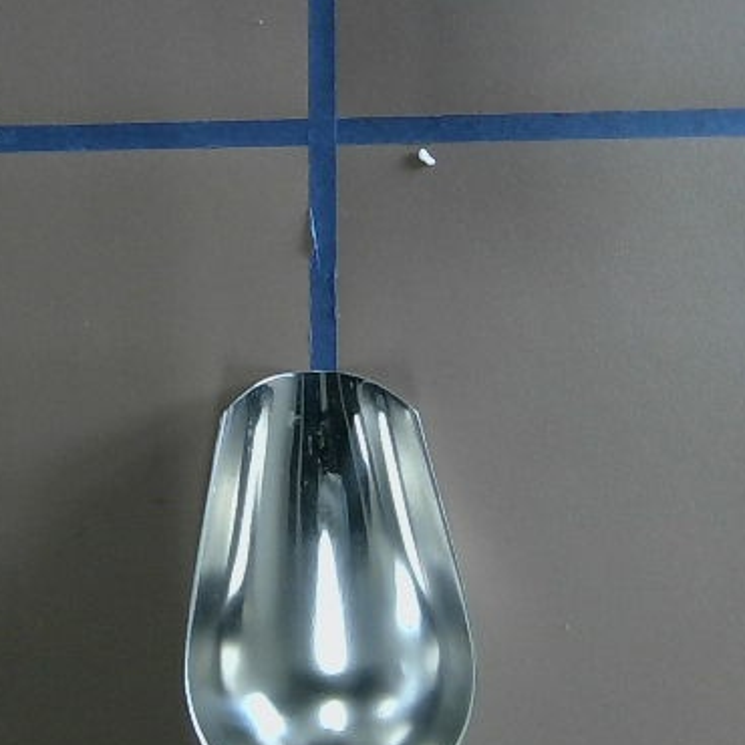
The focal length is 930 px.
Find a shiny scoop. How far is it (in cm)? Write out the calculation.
Pixel: (331, 667)
Endpoints: (194, 587), (460, 587)
Span in pixels = 460 - 194 = 266 px
Real span ≈ 9.2 cm
Distance = focal length · real span / span in pixels = 930 · 9.2 / 266 = 32.2 cm
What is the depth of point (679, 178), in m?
0.342
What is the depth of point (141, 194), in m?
0.352
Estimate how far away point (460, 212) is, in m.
0.346
